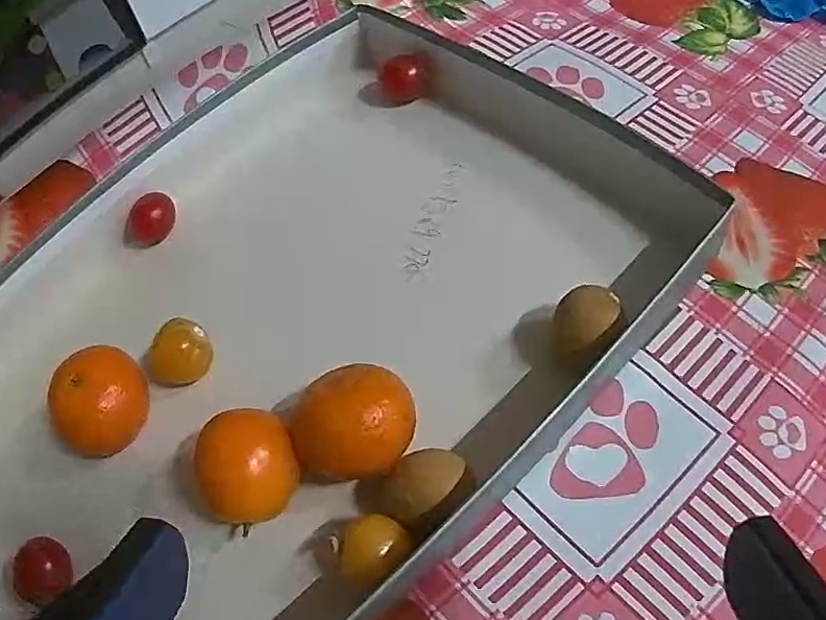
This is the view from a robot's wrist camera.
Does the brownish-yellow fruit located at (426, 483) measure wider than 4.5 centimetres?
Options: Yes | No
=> No
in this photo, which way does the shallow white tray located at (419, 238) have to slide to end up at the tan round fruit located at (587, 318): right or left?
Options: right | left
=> right
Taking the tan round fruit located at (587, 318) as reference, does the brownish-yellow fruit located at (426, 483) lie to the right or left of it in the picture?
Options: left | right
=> left
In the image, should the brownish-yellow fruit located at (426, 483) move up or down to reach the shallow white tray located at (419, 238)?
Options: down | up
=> up
